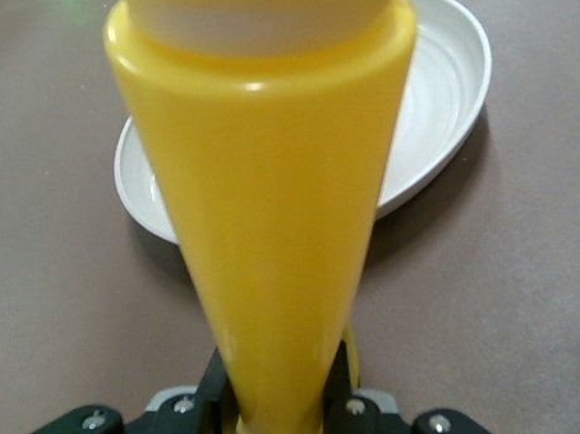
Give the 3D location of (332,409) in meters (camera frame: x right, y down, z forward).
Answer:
(0.010, 0.046, 0.120)

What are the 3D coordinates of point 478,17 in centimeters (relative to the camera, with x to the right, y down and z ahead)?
(10.9, -11.6, 27.4)

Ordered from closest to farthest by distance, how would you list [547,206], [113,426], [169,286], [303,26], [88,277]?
[303,26], [113,426], [547,206], [169,286], [88,277]

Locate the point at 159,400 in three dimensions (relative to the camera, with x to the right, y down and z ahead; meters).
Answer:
(-0.034, 0.047, 0.132)

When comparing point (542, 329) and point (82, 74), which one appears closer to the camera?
point (542, 329)

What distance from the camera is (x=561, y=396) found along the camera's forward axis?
0.477ft

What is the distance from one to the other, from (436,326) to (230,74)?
0.447 feet

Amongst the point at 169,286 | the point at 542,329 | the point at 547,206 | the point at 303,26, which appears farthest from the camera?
the point at 169,286

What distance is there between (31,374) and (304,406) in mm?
151

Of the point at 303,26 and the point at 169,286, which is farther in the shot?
the point at 169,286

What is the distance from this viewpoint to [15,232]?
0.296 metres

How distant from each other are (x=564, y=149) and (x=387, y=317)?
0.337 feet

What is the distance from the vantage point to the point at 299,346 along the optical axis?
10.5cm

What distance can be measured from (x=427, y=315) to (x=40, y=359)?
17.0 centimetres

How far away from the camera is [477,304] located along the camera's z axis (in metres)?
0.172

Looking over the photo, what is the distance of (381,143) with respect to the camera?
0.077 meters

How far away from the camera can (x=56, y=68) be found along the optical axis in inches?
17.02

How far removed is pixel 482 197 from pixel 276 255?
142 mm

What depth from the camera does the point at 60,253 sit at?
270 millimetres

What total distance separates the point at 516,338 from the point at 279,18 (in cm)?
14.1

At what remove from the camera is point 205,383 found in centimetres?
13.6

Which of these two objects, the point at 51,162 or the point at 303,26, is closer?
the point at 303,26

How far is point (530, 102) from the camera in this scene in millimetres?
220
